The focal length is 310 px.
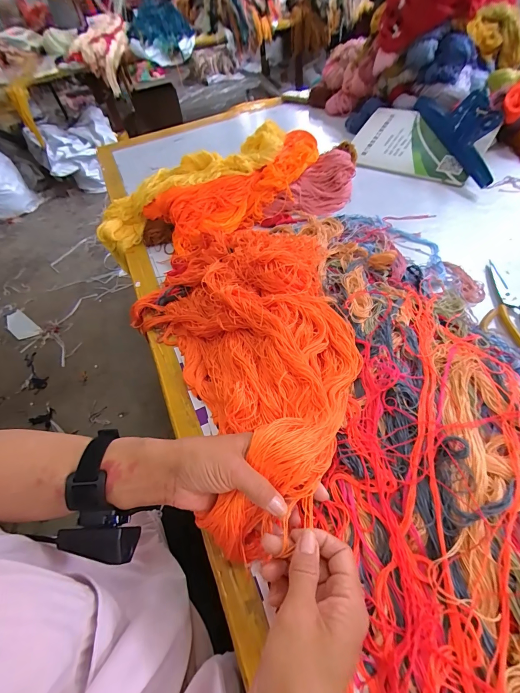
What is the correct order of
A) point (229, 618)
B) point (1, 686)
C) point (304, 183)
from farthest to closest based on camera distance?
point (304, 183) > point (229, 618) > point (1, 686)

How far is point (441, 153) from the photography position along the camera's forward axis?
2.401 feet

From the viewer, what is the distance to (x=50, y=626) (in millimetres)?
192

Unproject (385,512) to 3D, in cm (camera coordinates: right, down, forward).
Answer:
(12.3, 16.3, 30.2)

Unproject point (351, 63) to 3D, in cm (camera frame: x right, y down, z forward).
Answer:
(30.1, -93.4, 101.7)

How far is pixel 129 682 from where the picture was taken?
0.665ft

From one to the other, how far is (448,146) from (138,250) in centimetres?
75.9

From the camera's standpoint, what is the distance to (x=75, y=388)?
52.71 inches

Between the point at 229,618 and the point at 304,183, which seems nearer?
the point at 229,618

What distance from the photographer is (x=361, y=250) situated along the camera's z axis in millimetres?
508

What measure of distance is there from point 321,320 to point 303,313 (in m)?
0.03

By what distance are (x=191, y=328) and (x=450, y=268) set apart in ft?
1.47

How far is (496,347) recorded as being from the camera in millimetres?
403

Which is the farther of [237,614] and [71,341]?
[71,341]

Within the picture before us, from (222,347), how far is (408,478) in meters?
0.27

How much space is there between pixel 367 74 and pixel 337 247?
0.79 m

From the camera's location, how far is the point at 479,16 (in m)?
0.79

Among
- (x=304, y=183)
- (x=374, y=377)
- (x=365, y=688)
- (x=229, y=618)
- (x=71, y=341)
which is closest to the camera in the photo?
(x=365, y=688)

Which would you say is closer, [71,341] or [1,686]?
[1,686]

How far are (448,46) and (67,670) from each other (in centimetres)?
129.0

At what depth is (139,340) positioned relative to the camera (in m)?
1.43

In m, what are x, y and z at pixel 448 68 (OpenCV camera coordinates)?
(0.483, -0.712, 0.789)

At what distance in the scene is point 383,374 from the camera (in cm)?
37.6
